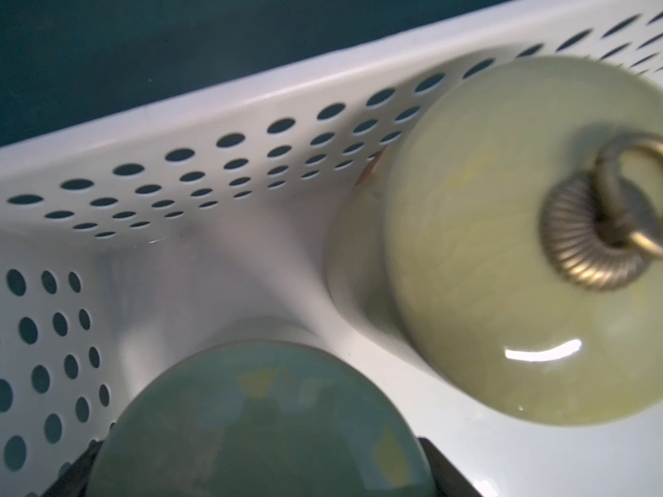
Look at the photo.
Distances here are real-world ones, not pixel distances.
point (228, 109) distance from point (30, 382): 9.6 cm
real distance point (3, 190) to point (523, 310): 12.0 cm
lens-to-point (3, 190) distance: 7.0 cm
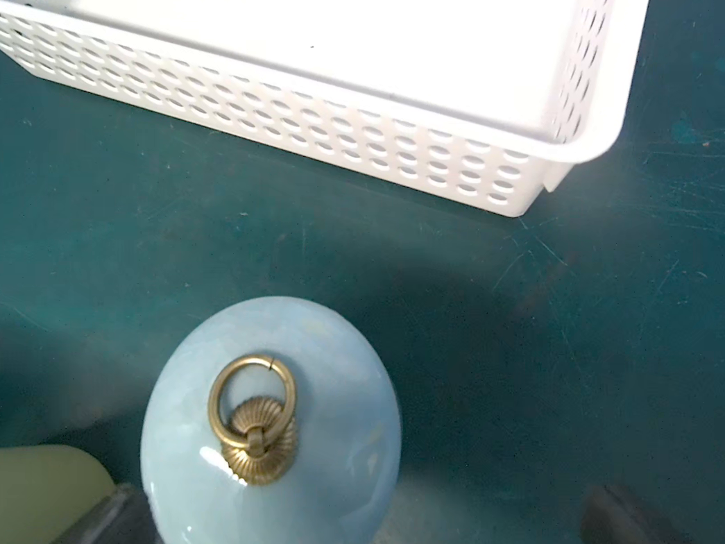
point (110, 300) distance from point (308, 163): 12.9 cm
real distance point (156, 482) to point (75, 122): 23.5 cm
lens-to-point (156, 482) distance: 14.2 cm
